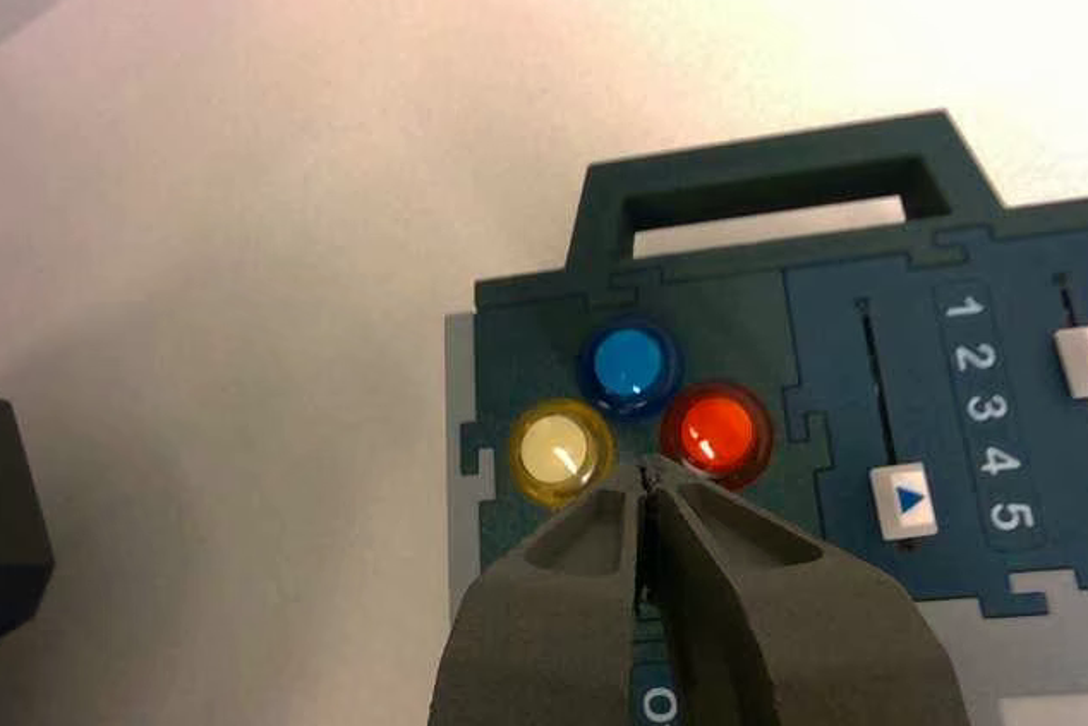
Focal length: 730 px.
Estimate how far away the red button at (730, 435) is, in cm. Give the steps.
Real size ≈ 3.1 cm
Edges: (672, 403), (769, 456)
Size in the image = √((769 − 672)² + (456 − 403)²) = 111 px
Depth = focal length × real size ÷ size in the image = 730 × 3.1 ÷ 111 = 20.4 cm
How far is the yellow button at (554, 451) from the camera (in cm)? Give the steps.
Real size ≈ 3.2 cm
Edges: (511, 480), (603, 419)
Size in the image = √((603 − 511)² + (480 − 419)²) = 110 px
Depth = focal length × real size ÷ size in the image = 730 × 3.2 ÷ 110 = 21.2 cm
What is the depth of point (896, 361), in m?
0.210
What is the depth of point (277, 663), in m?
0.306
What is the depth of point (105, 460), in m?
0.347
